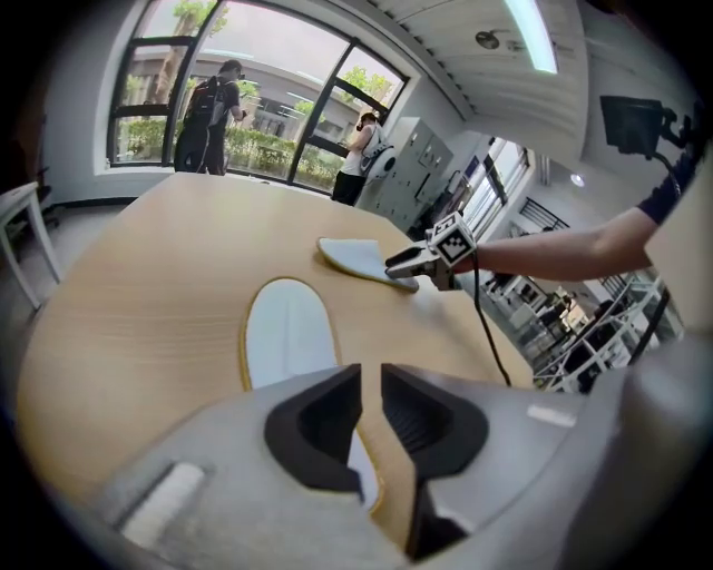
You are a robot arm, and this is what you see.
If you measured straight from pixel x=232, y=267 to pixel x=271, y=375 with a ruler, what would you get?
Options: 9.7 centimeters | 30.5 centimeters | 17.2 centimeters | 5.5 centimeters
17.2 centimeters
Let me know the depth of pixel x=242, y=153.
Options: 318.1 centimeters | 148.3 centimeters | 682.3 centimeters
148.3 centimeters
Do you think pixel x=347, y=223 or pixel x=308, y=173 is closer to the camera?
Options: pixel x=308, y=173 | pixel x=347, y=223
pixel x=347, y=223
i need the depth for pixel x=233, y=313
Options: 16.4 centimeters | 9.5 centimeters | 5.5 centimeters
16.4 centimeters
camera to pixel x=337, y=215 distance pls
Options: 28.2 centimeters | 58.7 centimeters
58.7 centimeters
